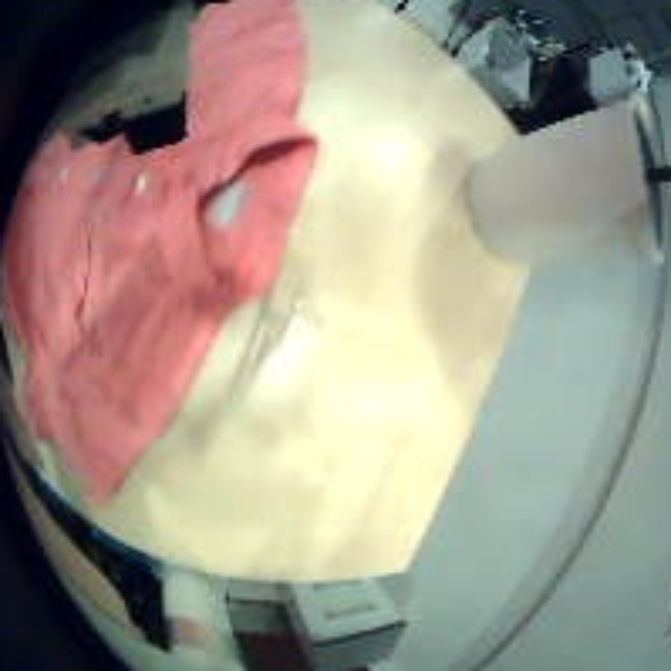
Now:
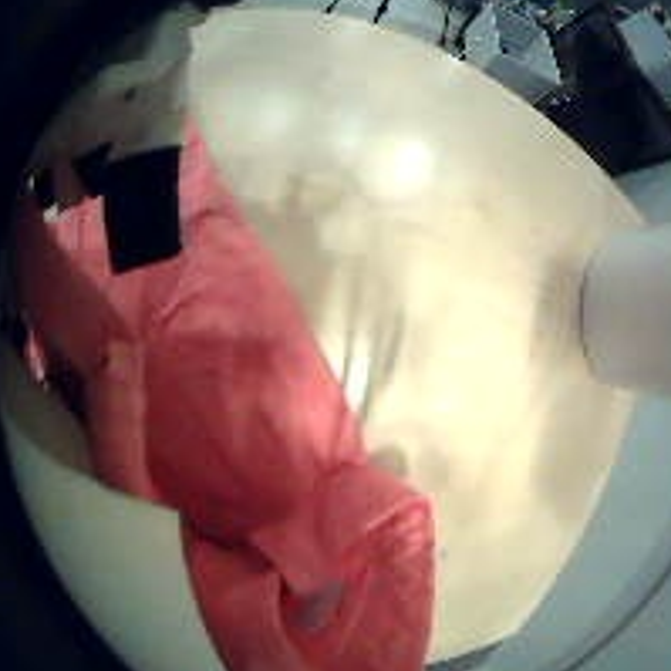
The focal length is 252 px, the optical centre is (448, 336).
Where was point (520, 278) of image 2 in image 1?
[426, 142]
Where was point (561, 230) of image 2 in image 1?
[462, 134]
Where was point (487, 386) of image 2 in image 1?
[389, 186]
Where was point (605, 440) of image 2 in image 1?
[492, 310]
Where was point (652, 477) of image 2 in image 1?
[560, 436]
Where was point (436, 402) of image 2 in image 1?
[354, 177]
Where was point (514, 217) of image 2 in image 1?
[430, 113]
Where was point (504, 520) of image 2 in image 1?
[387, 323]
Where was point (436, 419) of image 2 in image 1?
[350, 188]
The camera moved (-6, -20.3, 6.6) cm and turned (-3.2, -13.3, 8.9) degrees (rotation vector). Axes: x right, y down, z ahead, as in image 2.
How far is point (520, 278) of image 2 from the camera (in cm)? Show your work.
In image 1: (426, 142)
Lens distortion: too large to triangulate
Depth by eye ~ 18.3 cm
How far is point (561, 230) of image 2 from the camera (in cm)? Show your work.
In image 1: (462, 134)
Lens distortion: too large to triangulate
Depth by eye ~ 19.9 cm
